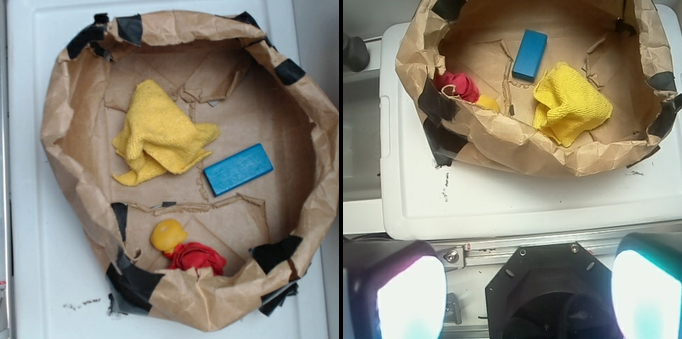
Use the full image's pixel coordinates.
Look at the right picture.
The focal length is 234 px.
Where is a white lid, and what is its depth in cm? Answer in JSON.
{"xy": [540, 198], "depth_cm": 30.1}
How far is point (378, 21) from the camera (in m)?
0.308
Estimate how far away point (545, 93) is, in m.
0.263
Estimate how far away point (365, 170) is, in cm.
34.5
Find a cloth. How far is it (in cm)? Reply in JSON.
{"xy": [570, 104], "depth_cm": 24.2}
